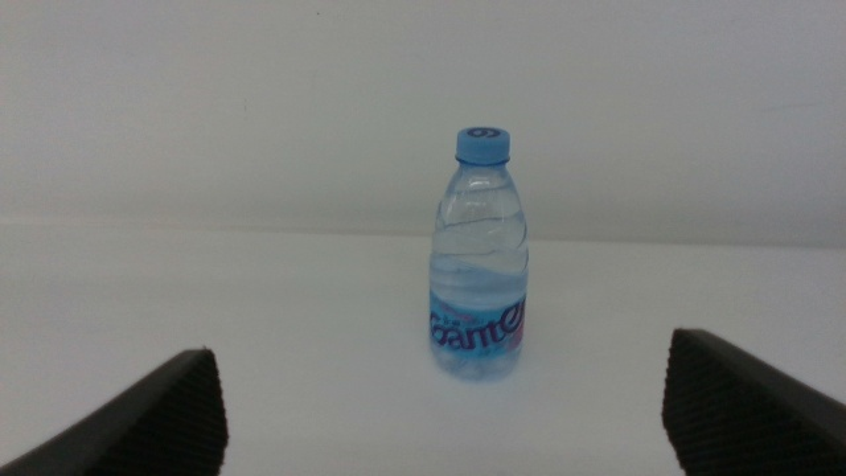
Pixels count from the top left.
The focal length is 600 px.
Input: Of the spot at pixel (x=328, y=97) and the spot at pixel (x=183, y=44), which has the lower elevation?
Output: The spot at pixel (x=328, y=97).
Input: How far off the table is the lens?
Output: 26.2 cm.
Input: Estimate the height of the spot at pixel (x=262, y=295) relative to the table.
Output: 0.0 cm.
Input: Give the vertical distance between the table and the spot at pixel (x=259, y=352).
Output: 0.0 cm.
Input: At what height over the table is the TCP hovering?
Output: 18.1 cm.
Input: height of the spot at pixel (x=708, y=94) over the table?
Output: 13.8 cm.
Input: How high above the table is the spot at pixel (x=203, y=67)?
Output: 15.4 cm.
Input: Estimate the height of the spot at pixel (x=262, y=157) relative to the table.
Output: 6.2 cm.
